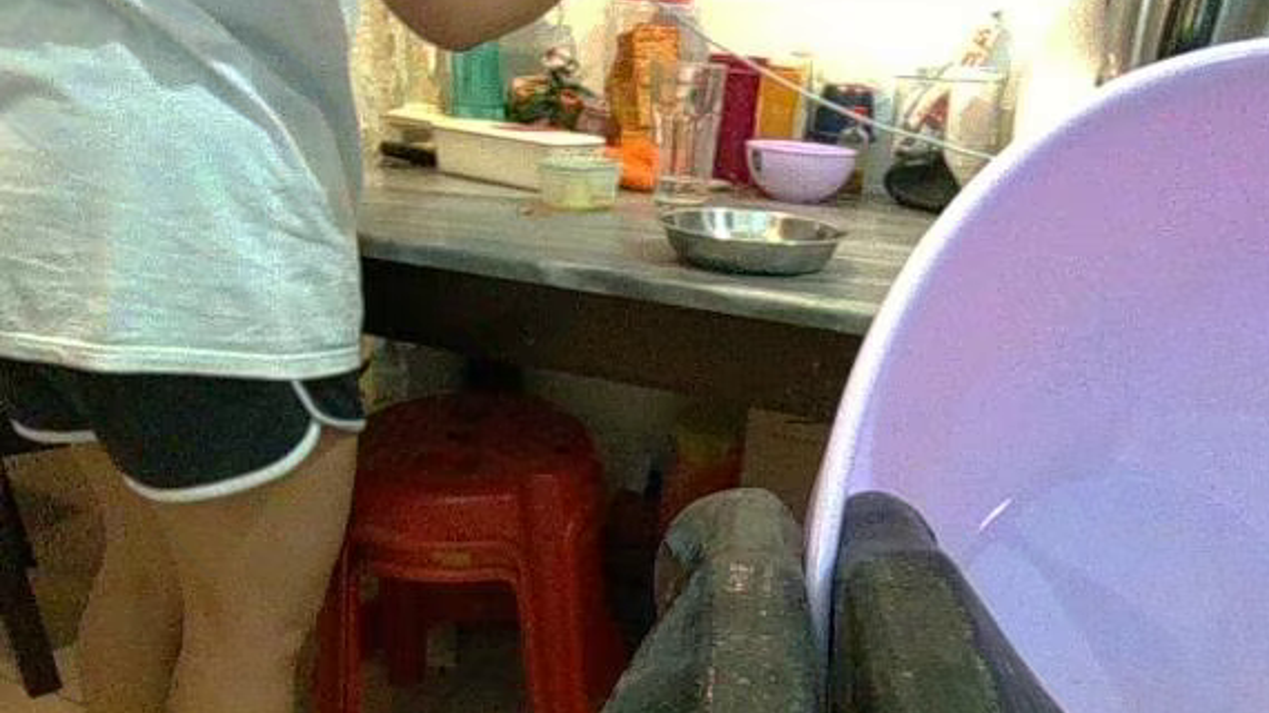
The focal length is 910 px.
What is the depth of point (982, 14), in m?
1.188
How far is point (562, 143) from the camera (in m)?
1.020
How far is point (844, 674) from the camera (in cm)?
6.9
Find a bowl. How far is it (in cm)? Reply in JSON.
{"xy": [789, 170], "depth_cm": 111.2}
